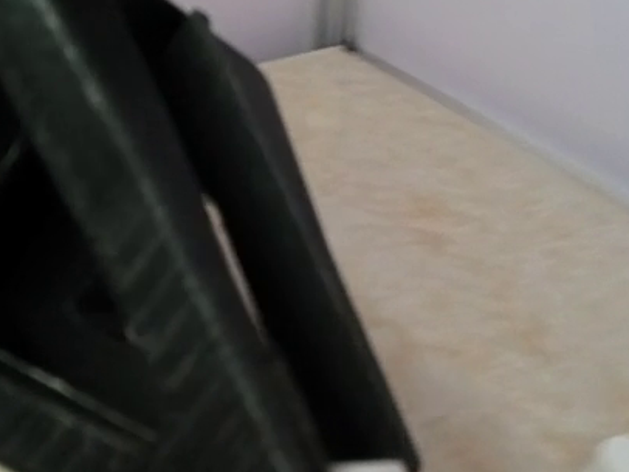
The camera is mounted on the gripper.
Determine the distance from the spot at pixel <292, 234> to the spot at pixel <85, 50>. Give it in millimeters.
Best guess: 37 mm.
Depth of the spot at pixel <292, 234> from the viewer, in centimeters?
The spot at pixel <292, 234> sits about 10 cm away.
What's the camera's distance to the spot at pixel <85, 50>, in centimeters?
Looks like 8 cm.
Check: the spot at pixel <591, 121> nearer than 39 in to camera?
Yes.
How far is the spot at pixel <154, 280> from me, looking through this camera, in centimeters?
Roughly 7 cm.
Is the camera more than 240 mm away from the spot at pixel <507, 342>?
Yes.
